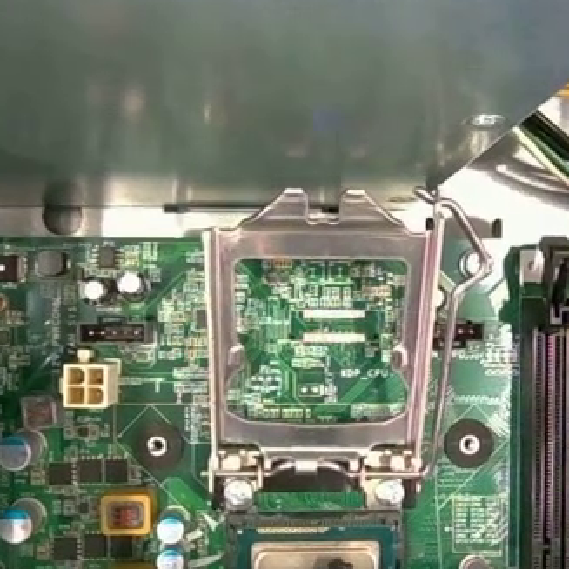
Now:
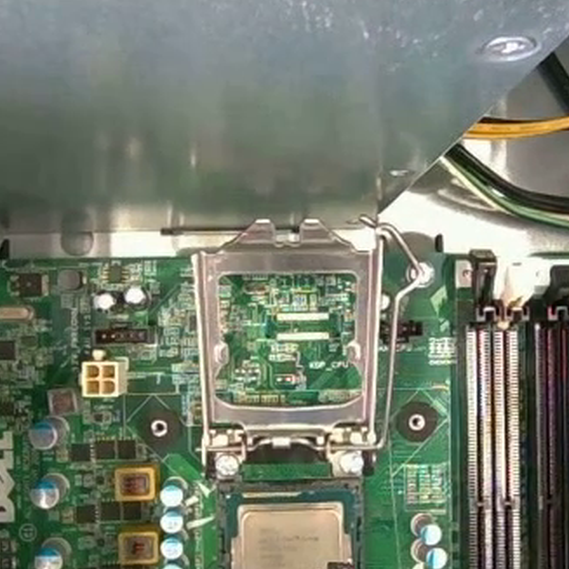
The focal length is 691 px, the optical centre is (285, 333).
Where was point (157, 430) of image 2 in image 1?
[154, 449]
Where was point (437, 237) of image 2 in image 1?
[495, 222]
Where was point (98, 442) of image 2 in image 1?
[82, 462]
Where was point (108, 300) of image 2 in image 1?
[98, 288]
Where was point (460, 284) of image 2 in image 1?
[525, 279]
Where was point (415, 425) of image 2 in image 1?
[466, 448]
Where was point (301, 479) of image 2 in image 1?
[329, 511]
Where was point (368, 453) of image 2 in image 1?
[410, 481]
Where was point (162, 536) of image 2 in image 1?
out of view
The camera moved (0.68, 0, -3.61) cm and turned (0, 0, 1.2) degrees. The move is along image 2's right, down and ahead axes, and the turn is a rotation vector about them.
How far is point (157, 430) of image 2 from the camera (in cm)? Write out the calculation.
Match in image 1: (154, 449)
Lens distortion: small
Without the rotation = (154, 449) rotated by (0, 0, -1.2) degrees = (156, 452)
Parallax in y = 452 - 430 = 22 px
Pixels from centre = 452 - 333 = 119 px
Depth = (focal length * move down - pixels from centre * move ahead) / parallax = (691 * 0 - 119 * (-3.61)) / 22 = (0 - (-429.59)) / 22 = 429.59 / 22 = 19.5 cm
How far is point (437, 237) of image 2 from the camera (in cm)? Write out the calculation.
Match in image 1: (495, 222)
Lens distortion: small
Without the rotation = (495, 222) rotated by (0, 0, -1.2) degrees = (493, 218)
Parallax in x = 493 - 437 = 56 px
Pixels from centre = 493 - 285 = 208 px
Depth = (focal length * move right - pixels from centre * move ahead) / parallax = (691 * 0.68 - 208 * (-3.61)) / 56 = (469.88 - (-750.88)) / 56 = 1220.76 / 56 = 21.8 cm
